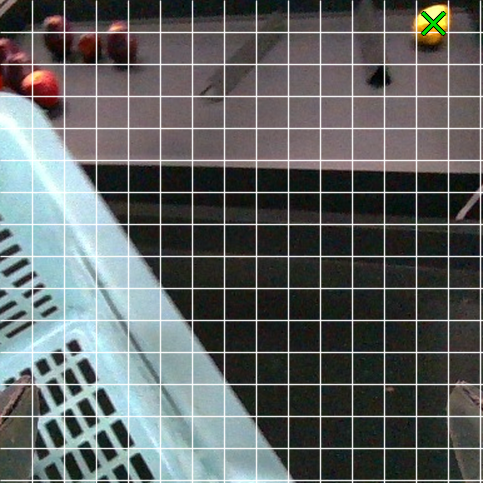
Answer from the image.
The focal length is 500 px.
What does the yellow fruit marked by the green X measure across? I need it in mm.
72 millimeters.
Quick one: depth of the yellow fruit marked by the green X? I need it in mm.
1022 millimeters.
